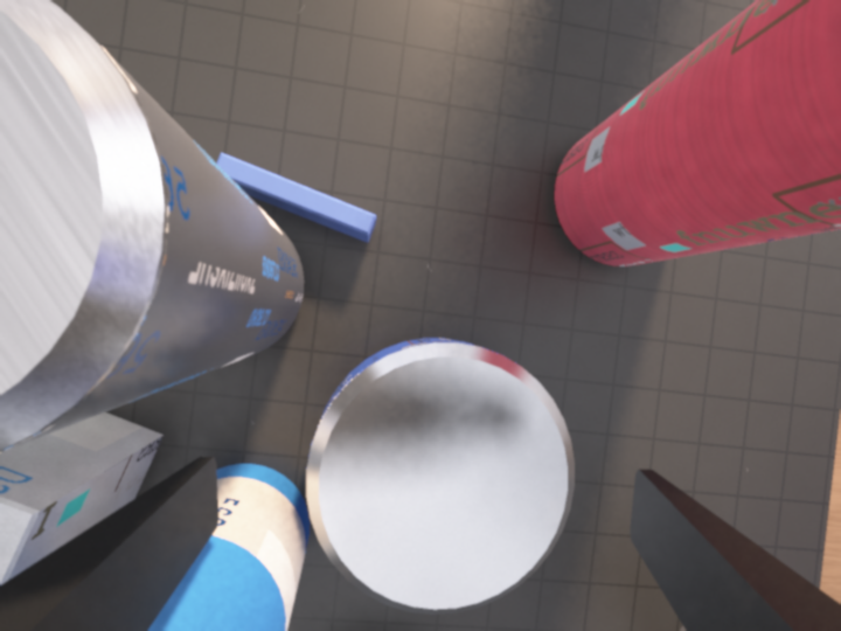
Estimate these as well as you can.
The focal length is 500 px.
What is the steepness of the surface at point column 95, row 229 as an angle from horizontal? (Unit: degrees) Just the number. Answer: 1
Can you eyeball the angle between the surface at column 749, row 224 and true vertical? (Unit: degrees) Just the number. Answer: 0
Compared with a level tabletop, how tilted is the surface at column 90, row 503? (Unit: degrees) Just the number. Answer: 90
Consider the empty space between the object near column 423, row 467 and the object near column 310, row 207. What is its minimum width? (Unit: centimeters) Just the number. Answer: 4
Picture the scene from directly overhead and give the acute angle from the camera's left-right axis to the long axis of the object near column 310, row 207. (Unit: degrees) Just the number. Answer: 21
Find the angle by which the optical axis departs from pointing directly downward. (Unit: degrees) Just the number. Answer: 7
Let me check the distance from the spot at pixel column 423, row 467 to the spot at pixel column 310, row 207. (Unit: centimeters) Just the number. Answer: 9
